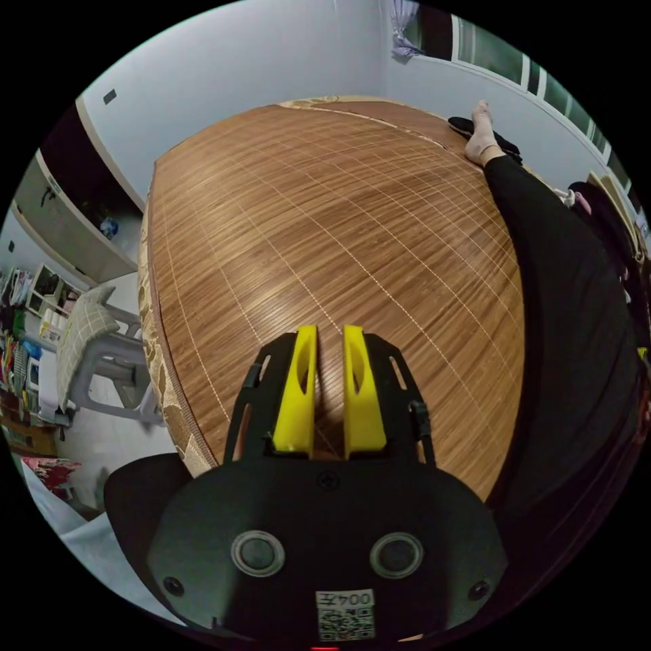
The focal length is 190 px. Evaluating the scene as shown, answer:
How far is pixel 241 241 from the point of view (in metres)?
0.27

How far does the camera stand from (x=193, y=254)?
26.8cm

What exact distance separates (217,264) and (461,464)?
0.43 metres

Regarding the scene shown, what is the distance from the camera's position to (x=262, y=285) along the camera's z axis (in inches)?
9.52

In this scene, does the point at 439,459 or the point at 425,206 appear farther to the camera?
the point at 425,206

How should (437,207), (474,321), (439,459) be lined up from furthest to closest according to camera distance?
1. (437,207)
2. (474,321)
3. (439,459)

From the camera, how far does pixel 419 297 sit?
0.761 ft

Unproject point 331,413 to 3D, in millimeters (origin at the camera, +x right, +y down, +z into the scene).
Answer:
(4, 86, 191)

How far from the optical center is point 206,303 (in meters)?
0.24

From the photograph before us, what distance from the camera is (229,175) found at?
0.36m

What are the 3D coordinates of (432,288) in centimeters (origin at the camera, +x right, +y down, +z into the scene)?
(14.3, -5.8, 23.6)

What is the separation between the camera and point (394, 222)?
277mm

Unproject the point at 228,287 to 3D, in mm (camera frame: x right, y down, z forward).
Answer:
(-140, -60, 243)

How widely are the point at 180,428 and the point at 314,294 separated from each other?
0.830ft

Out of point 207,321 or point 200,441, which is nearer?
point 200,441

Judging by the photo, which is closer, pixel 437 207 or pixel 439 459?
pixel 439 459

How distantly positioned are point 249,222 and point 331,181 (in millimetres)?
187

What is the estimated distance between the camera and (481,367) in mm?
197

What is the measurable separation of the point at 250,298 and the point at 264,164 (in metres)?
0.41

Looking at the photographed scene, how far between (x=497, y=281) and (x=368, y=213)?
247 mm

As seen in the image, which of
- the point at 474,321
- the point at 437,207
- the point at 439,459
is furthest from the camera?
the point at 437,207

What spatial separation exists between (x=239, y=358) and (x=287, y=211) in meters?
0.26

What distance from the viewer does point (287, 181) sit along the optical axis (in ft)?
1.07
